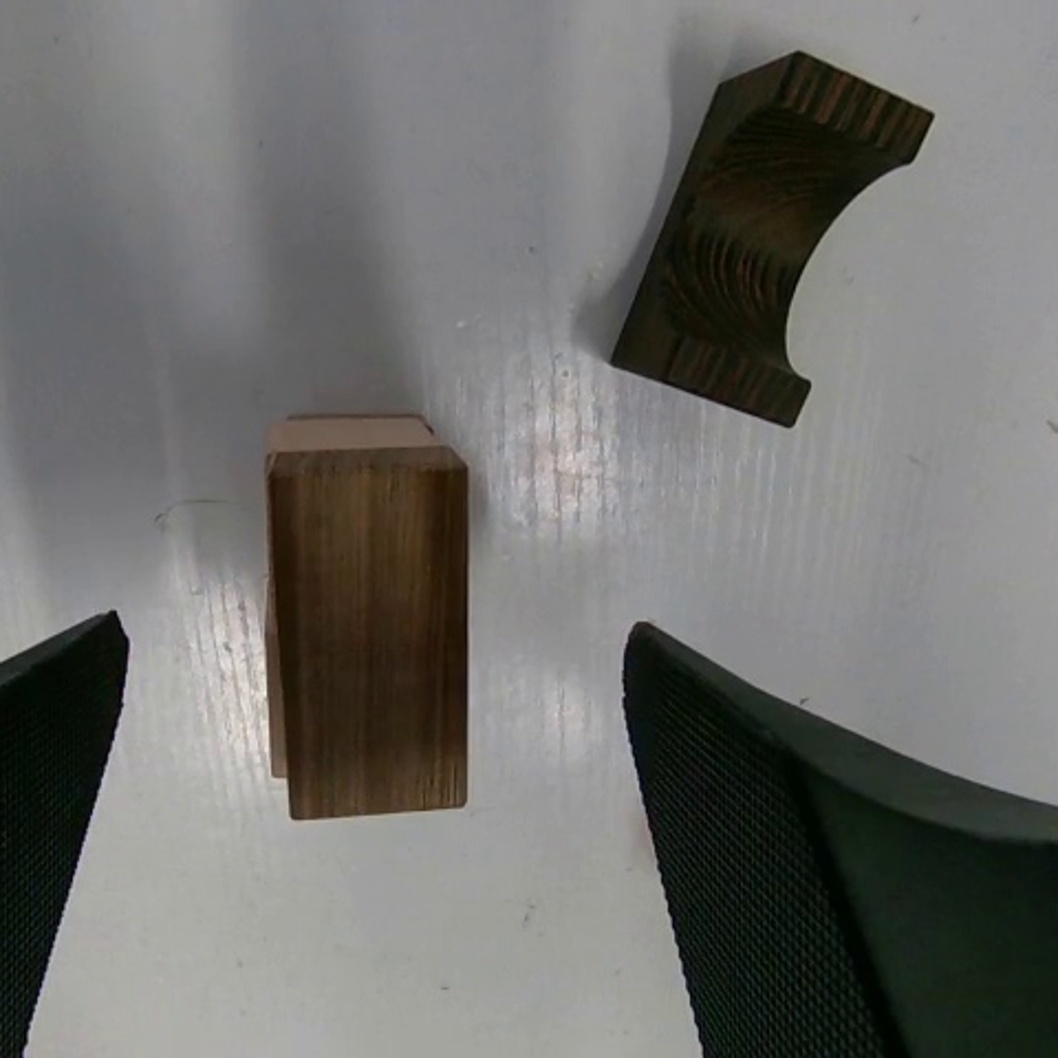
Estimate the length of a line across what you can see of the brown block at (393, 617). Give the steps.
True size ≈ 3.1 cm
Endpoints: (267, 617), (466, 617)
Size in the image = 466 - 267 = 199 px
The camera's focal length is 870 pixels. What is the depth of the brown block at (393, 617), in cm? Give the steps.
Depth = focal length × true size / size in the image = 870 × 3.1 / 199 = 13.6 cm
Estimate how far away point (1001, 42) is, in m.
0.174
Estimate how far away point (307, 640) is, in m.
0.134
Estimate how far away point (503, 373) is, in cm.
18.4
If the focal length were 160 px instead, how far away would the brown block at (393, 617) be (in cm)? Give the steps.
Depth = focal length × true size / size in the image = 160 × 3.1 / 199 = 2.5 cm
